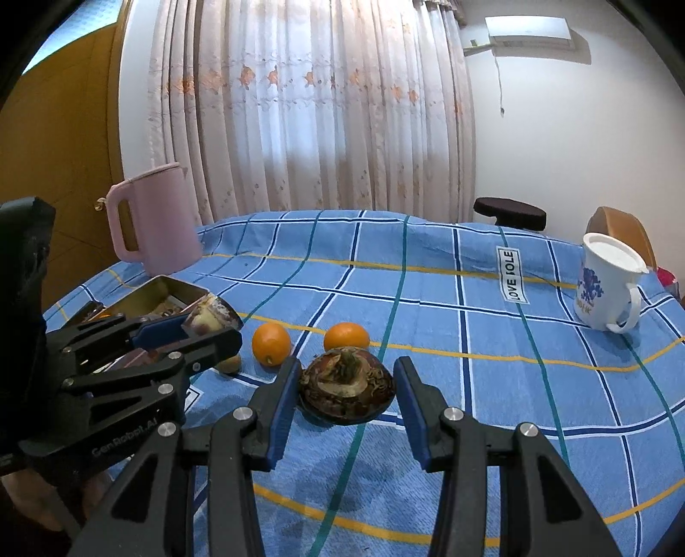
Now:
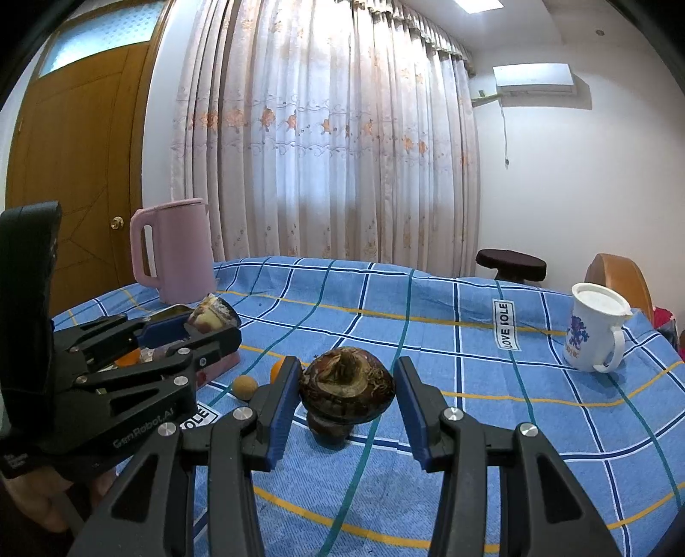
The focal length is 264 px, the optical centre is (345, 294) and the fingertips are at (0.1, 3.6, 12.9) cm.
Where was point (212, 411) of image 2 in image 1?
[196, 391]
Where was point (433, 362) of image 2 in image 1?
[435, 318]
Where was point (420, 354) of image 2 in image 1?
[419, 308]
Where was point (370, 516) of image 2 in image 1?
[366, 507]
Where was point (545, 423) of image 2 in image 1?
[560, 389]
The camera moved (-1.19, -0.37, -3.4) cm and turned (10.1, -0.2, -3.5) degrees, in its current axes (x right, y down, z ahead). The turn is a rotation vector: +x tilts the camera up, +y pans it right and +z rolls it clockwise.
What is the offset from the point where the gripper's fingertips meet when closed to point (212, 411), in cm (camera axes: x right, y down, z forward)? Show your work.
Same point in image 1: (196, 391)
Lens distortion: too large to triangulate
Depth ~ 21.2 cm
Right of the camera ~ -12.7 cm
Down from the camera ~ 11.2 cm
Offset = (right, down, depth) - fingertips = (-12.7, 11.2, 21.2) - (0.1, 3.6, 12.9) = (-12.8, 7.6, 8.3) cm
Between the fingers? no
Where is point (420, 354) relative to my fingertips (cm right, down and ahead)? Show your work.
Same point in image 1: (419, 308)
Lens distortion: small
Without the rotation = (419, 308) rotated by (-10.1, 0.2, 3.5) degrees = (420, 360)
Parallax in y = 360 - 354 = 6 px, too small to triangulate
Depth ~ 31.1 cm
Right of the camera ~ 9.3 cm
Down from the camera ~ 7.4 cm
Offset = (right, down, depth) - fingertips = (9.3, 7.4, 31.1) - (0.1, 3.6, 12.9) = (9.2, 3.8, 18.2) cm
Between the fingers? no
